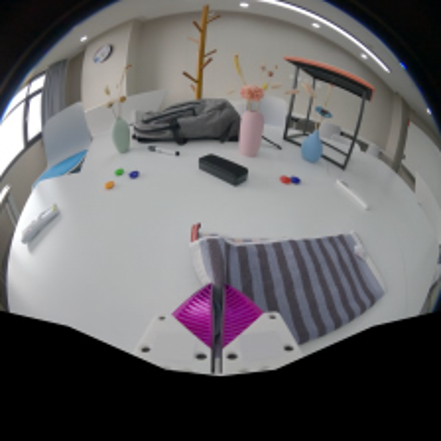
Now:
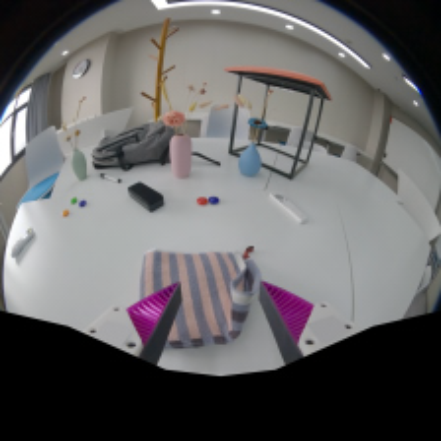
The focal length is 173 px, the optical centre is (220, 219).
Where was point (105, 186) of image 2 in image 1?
[158, 158]
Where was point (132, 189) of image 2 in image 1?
[206, 160]
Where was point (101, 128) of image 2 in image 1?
[132, 109]
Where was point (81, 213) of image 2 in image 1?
[132, 185]
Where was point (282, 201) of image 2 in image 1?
[348, 188]
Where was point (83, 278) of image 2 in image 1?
[158, 265]
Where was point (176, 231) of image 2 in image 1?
[270, 207]
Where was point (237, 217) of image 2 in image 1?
[319, 198]
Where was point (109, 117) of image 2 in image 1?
[141, 98]
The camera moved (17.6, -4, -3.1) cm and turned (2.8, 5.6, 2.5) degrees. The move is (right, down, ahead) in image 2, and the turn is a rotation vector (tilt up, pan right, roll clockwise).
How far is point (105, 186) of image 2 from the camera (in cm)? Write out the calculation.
In image 1: (158, 158)
Lens distortion: too large to triangulate
Estimated depth ≈ 53.2 cm
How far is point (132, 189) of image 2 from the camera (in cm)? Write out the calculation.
In image 1: (206, 160)
Lens distortion: too large to triangulate
Estimated depth ≈ 46.0 cm
